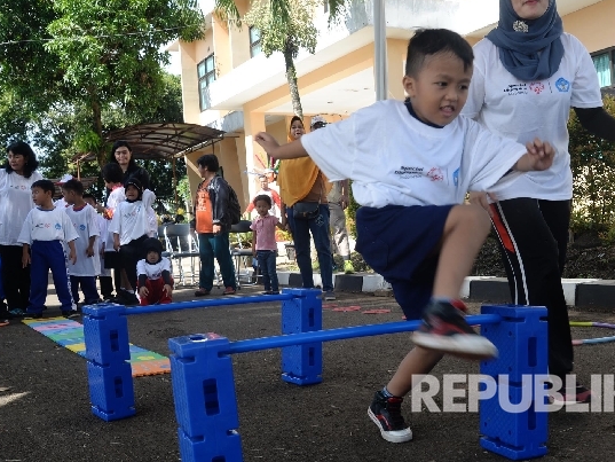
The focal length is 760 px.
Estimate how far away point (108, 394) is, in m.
3.719
